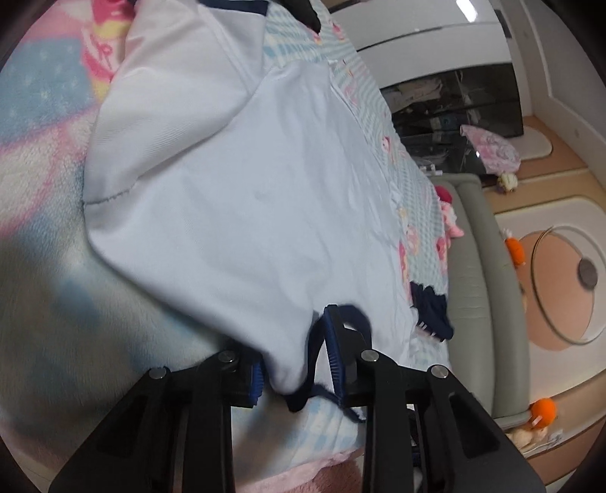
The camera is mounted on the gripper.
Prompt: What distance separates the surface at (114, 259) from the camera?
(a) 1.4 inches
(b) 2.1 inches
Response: b

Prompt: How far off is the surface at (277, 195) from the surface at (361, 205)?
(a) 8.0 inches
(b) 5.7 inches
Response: b

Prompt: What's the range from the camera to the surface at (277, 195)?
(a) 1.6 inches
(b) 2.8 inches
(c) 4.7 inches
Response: c

